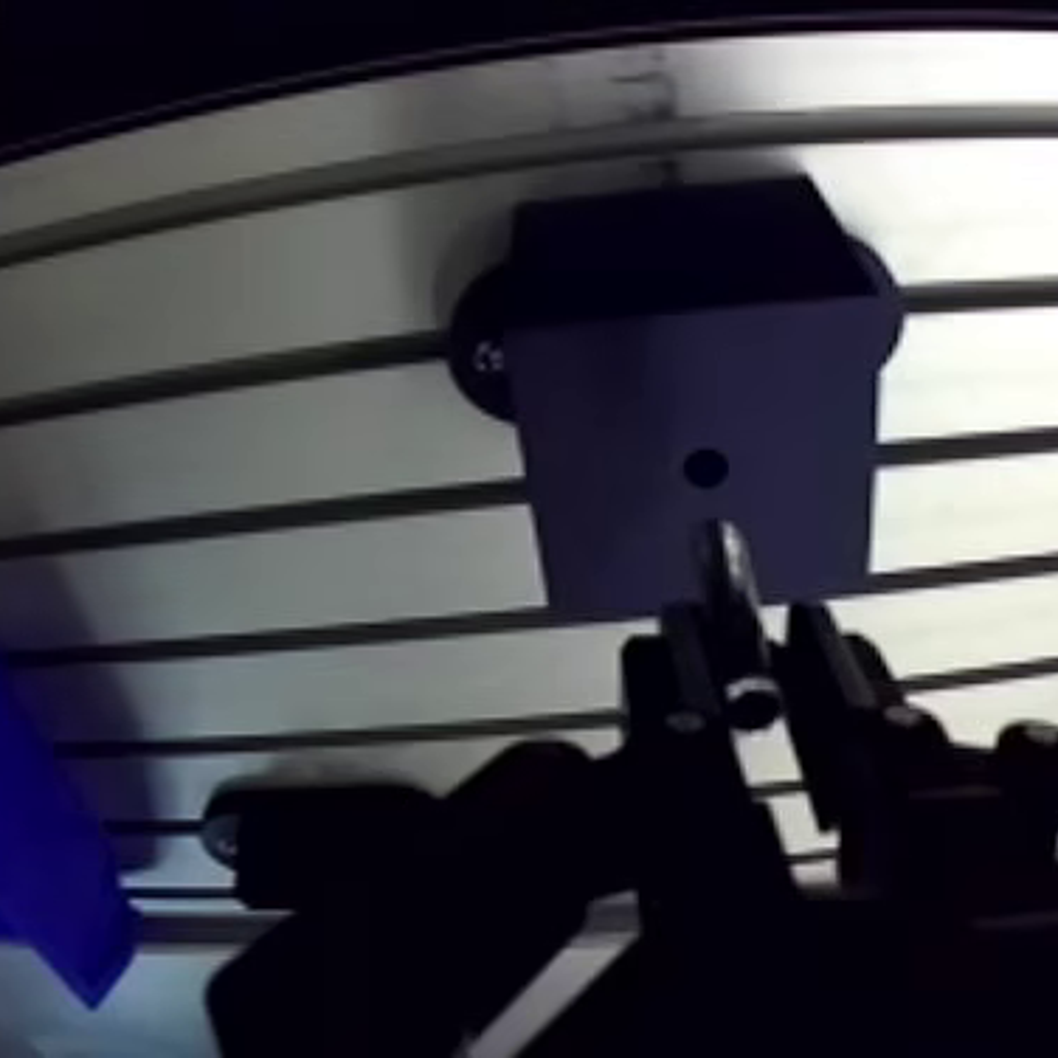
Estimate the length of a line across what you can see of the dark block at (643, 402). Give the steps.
Actual size ≈ 7.3 cm
Edges: (516, 415), (877, 379)
Size in pixels = √((877 − 516)² + (415 − 379)²) = 363 px
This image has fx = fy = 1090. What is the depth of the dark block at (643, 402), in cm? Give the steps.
Depth = focal length × actual size ÷ size in pixels = 1090 × 7.3 ÷ 363 = 21.9 cm
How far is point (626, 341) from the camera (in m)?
0.205
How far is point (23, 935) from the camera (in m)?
0.341
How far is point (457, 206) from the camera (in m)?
0.258
